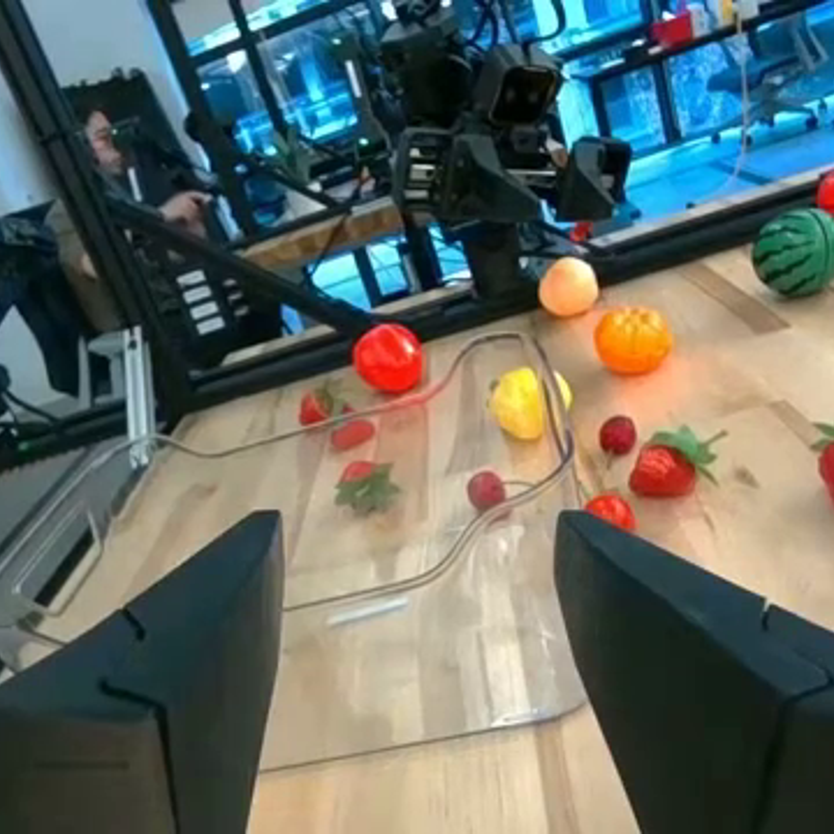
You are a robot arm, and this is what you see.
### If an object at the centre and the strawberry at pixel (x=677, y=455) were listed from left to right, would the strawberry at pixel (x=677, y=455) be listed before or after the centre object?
after

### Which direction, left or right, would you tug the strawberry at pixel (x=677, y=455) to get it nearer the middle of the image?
left

